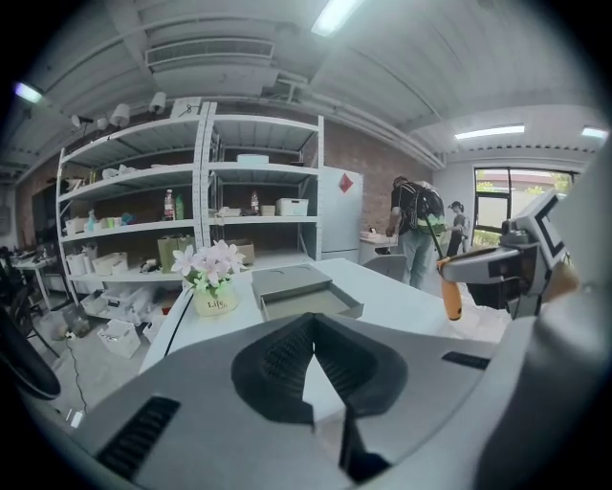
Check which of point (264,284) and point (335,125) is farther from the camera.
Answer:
The farther one is point (335,125).
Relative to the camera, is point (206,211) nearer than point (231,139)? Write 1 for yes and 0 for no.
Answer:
1
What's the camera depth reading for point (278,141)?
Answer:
About 1352 mm from the camera.
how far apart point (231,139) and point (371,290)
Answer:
approx 1771 mm
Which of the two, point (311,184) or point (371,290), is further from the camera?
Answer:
Point (311,184), it's more distant.
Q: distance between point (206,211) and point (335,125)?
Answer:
Best guess: 2175 mm.
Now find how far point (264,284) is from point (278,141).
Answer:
~1566 mm
